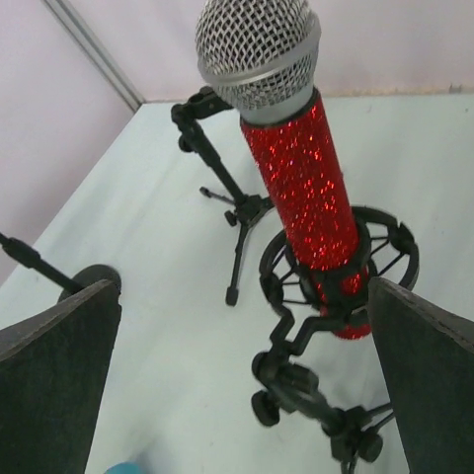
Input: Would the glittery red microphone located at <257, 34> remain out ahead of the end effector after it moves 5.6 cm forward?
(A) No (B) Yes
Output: (B) Yes
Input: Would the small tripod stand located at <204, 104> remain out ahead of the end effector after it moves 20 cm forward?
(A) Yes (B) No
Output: (A) Yes
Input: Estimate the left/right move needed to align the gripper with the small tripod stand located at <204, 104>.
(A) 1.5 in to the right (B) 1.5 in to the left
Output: (B) 1.5 in to the left
